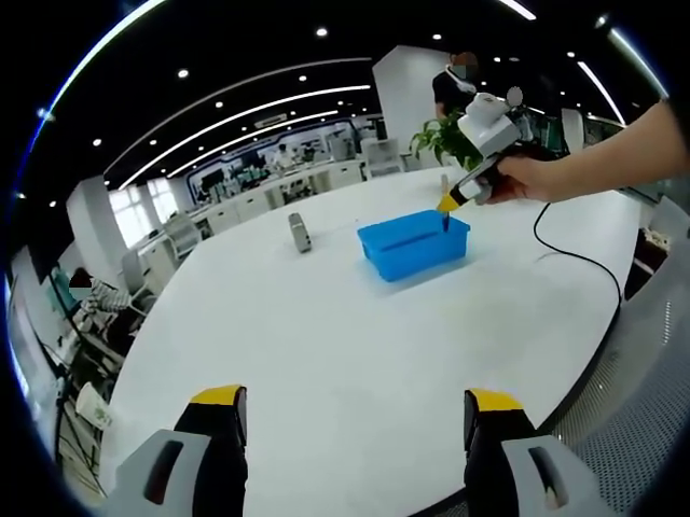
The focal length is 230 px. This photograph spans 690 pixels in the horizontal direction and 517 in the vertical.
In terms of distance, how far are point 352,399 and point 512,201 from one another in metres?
0.673

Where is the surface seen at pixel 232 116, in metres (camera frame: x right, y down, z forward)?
(-2.525, -3.295, 3.165)

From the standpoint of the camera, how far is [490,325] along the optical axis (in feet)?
0.754

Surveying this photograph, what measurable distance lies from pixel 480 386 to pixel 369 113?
584.1 centimetres

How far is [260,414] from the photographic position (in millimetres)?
195

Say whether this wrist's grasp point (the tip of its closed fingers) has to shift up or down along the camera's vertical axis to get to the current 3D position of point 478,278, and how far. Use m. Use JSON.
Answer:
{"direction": "up", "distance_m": 0.062}

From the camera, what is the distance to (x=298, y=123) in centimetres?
419.4

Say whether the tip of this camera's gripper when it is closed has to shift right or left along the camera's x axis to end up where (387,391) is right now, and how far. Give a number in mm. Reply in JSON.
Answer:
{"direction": "right", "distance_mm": 25}

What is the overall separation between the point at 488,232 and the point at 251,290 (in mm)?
496

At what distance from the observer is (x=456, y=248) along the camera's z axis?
345 mm

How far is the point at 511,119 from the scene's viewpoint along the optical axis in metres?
0.167

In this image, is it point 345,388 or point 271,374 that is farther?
point 271,374

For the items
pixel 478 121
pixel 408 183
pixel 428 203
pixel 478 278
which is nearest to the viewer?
pixel 478 121

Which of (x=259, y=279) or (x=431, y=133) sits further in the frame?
(x=431, y=133)

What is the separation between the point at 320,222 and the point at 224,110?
181.66 inches

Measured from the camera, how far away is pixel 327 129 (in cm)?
438.2

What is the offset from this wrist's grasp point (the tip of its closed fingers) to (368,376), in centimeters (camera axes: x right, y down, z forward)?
(0.7, 3.9, 10.1)

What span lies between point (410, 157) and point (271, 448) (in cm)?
317.4

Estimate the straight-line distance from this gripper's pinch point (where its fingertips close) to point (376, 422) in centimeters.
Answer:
9.0

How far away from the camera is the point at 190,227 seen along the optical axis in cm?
216.0

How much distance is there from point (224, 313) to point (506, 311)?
0.447 metres

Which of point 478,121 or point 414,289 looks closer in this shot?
point 478,121

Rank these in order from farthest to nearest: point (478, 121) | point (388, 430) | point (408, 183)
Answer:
point (408, 183) > point (478, 121) > point (388, 430)

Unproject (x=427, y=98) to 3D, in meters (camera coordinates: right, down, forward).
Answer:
(0.898, -2.355, 2.142)

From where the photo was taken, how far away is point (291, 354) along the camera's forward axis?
0.853 feet

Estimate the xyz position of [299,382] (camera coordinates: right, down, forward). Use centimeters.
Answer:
(-6.4, 11.1, 22.4)

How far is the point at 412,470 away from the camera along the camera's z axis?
129 millimetres
